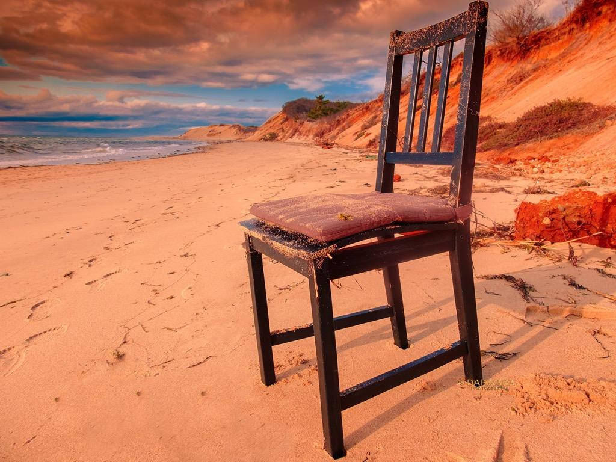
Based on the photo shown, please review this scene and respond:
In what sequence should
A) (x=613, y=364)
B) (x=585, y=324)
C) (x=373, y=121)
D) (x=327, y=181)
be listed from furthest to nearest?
(x=373, y=121) > (x=327, y=181) > (x=585, y=324) > (x=613, y=364)

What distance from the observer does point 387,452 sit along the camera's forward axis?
4.23 feet

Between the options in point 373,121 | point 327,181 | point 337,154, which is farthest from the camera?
point 373,121

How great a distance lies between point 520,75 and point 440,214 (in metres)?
14.2

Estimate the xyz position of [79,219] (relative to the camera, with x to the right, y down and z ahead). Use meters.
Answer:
(-3.10, -0.15, 5.14)

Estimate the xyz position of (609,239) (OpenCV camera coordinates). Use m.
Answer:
(2.24, 0.06, 2.80)

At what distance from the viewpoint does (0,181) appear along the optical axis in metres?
9.56

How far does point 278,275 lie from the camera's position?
2.85 meters

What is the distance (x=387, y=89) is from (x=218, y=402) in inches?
64.4

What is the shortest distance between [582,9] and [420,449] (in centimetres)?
1510

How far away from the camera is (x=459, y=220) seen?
148 cm

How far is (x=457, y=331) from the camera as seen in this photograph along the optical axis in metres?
2.03

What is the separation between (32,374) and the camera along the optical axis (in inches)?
73.4

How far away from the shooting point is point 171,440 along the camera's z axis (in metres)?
1.42

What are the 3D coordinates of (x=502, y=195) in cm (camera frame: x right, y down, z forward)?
(230, -42, 446)

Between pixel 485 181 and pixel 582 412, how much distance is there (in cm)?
465

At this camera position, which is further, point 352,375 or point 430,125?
point 430,125

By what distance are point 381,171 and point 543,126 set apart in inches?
311

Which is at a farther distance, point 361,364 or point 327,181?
point 327,181

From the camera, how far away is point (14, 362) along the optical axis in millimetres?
1977

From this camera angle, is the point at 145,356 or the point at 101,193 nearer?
the point at 145,356

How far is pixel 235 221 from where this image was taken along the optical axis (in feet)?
14.3

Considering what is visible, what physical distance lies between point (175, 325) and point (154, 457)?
954mm
